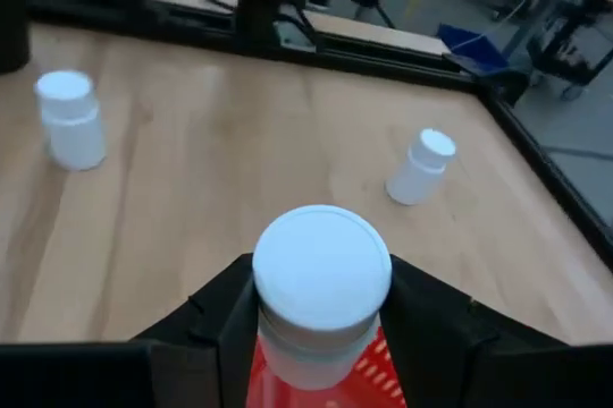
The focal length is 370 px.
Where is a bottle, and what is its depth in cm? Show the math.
Position in the image: (412, 183)
Edges: (399, 202), (445, 134)
Apparent size = sqrt((445 - 399)^2 + (202 - 134)^2) = 82 px
Real size: about 7.6 cm
Distance = focal length * real size / apparent size = 370 * 7.6 / 82 = 34.3 cm
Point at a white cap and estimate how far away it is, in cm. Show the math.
Position in the image: (433, 149)
Edges: (417, 139), (448, 160)
Apparent size = sqrt((448 - 417)^2 + (160 - 139)^2) = 37 px
Real size: about 3.4 cm
Distance = focal length * real size / apparent size = 370 * 3.4 / 37 = 34.0 cm
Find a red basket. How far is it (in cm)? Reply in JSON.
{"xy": [367, 389], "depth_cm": 23.8}
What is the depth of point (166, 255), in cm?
27.0
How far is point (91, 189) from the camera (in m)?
0.291
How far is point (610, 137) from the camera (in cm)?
257.5
